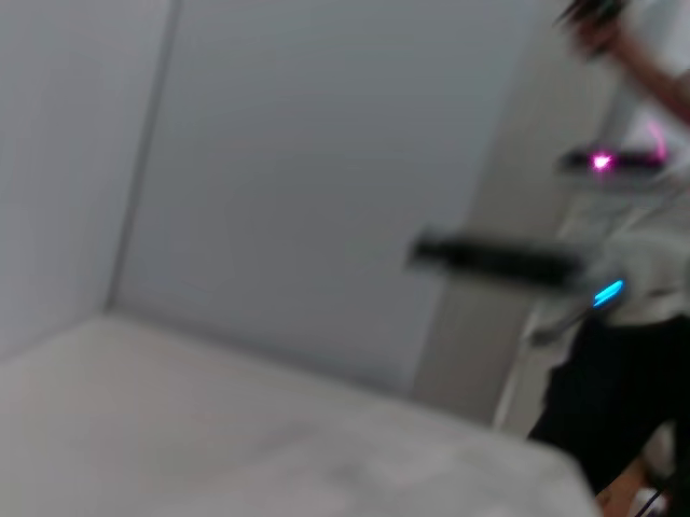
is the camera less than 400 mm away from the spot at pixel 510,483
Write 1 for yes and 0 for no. 0
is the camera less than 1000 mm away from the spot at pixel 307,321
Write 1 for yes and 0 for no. 1
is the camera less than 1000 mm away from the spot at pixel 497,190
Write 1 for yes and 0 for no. 0
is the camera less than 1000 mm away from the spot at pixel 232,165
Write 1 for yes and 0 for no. 1
